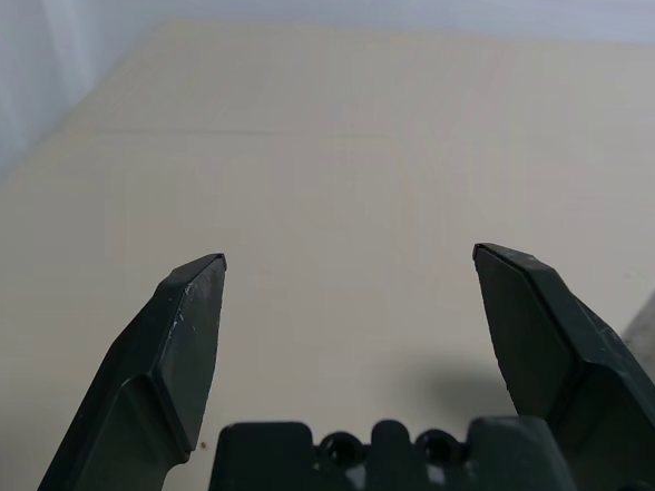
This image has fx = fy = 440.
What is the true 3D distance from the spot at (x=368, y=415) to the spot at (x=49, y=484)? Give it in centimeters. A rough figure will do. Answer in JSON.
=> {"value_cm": 18}
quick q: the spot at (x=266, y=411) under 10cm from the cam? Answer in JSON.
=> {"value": false}
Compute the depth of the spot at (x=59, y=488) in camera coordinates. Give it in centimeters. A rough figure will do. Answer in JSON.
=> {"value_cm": 6}
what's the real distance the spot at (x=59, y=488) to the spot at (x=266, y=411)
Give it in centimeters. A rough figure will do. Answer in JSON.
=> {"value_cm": 17}
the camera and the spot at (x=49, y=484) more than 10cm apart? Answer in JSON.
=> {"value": false}
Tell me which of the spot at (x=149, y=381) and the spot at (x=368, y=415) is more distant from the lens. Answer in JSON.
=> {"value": "spot at (x=368, y=415)"}
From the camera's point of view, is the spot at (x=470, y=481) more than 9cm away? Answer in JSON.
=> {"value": false}
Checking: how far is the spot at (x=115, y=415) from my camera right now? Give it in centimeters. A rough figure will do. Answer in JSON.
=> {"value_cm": 7}
